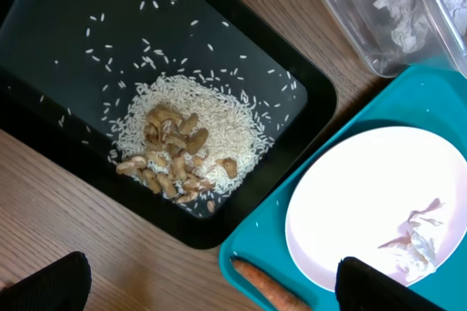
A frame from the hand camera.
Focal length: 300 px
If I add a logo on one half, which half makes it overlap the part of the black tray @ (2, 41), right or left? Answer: left
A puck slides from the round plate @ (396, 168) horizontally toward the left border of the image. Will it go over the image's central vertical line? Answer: yes
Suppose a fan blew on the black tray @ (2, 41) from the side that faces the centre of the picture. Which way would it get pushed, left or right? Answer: left
